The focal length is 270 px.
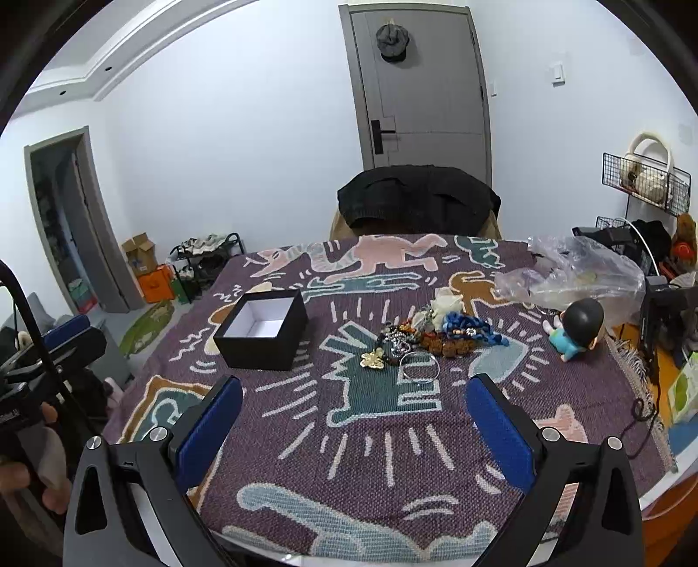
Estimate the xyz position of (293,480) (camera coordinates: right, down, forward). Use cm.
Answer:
(-5.9, 17.7, 21.7)

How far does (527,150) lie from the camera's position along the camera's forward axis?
3.298 feet

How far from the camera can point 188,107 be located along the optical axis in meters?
1.340

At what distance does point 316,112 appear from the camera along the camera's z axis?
142.5 centimetres

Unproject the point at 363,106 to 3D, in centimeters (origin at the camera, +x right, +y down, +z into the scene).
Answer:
(6.2, -122.4, 137.8)

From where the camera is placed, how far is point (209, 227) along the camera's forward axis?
1.903 meters

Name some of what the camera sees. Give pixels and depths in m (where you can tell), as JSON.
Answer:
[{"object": "crumpled clear plastic bag", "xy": [575, 273]}, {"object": "silver bangle", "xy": [419, 366]}, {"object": "gold flower brooch", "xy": [371, 360], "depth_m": 0.339}, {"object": "black jacket", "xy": [418, 203], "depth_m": 0.744}, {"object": "black box", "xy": [264, 329], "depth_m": 0.429}]

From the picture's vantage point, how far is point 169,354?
1.284 feet

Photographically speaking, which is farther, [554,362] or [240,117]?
[240,117]

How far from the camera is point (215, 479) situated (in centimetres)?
21.5

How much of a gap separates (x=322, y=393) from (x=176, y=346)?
304 millimetres

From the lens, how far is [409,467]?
0.217m

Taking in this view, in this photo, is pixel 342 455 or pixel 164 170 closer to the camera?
pixel 342 455

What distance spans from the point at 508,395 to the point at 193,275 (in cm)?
225.4

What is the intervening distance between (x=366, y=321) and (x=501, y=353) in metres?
0.208

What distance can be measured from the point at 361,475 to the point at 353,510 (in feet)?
0.124

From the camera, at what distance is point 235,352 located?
0.340 m

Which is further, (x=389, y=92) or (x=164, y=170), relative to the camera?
(x=164, y=170)
